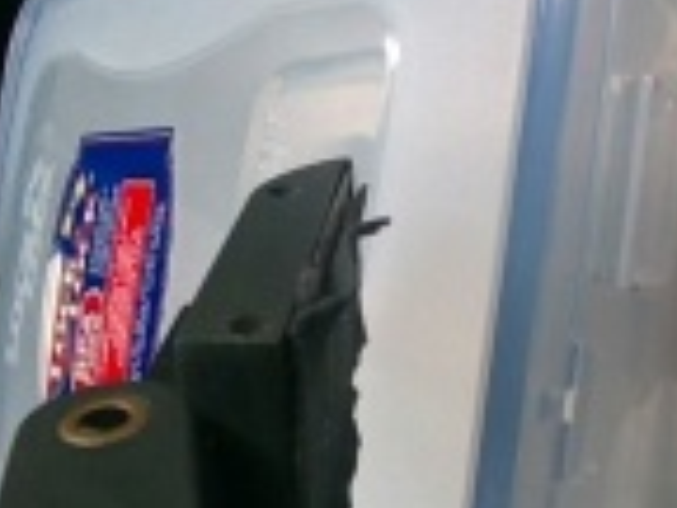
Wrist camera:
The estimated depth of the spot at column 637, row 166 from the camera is 9.0 centimeters.
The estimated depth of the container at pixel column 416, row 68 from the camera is 12.2 centimeters.
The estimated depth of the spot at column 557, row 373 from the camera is 8.9 centimeters.
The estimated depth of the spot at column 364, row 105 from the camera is 13.7 centimeters.
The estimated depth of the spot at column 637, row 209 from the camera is 9.1 centimeters.
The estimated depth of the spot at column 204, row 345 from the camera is 7.2 centimeters.
